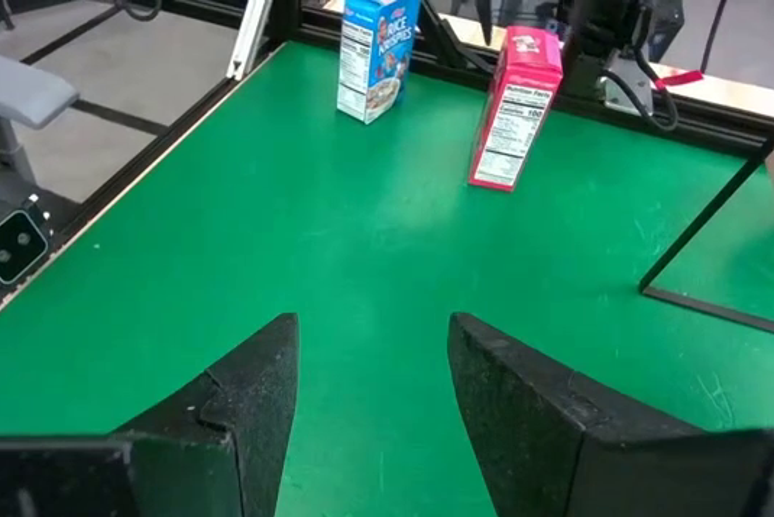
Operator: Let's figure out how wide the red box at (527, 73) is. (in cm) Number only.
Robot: 4.6
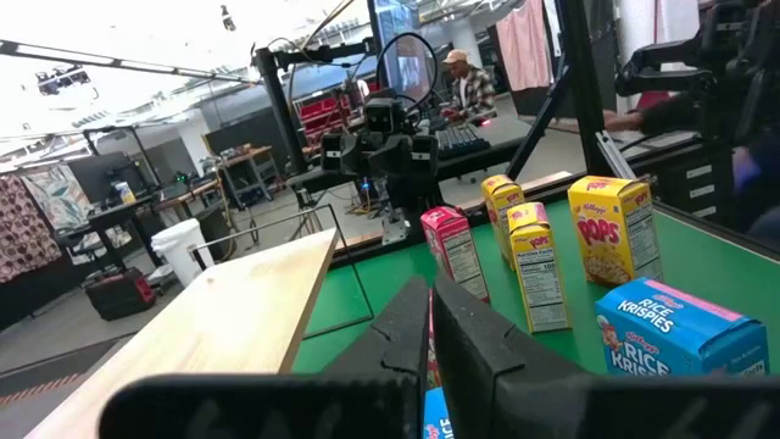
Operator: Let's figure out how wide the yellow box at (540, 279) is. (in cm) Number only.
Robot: 3.9
